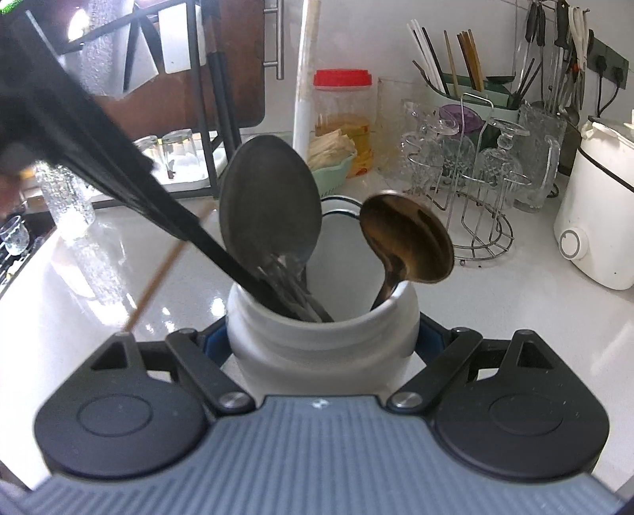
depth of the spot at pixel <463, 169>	0.33 meters
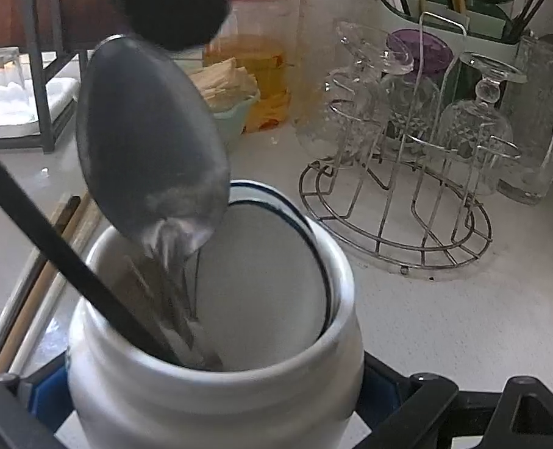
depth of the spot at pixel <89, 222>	0.30 meters
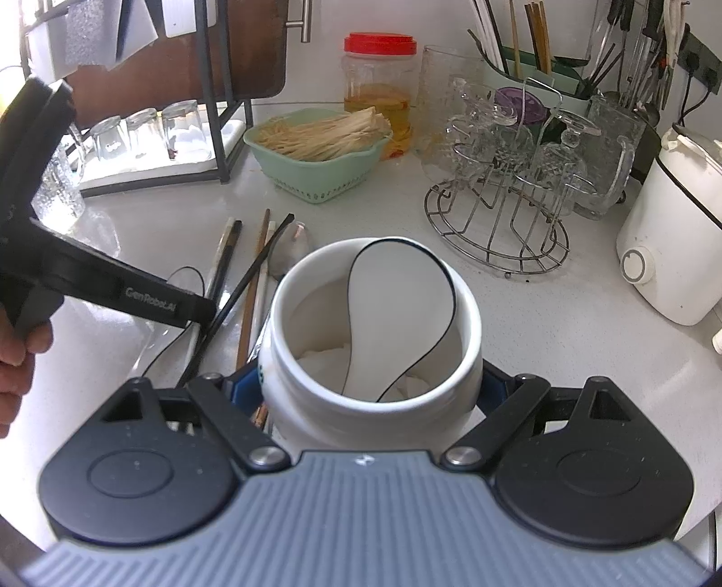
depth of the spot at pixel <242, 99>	0.37 meters
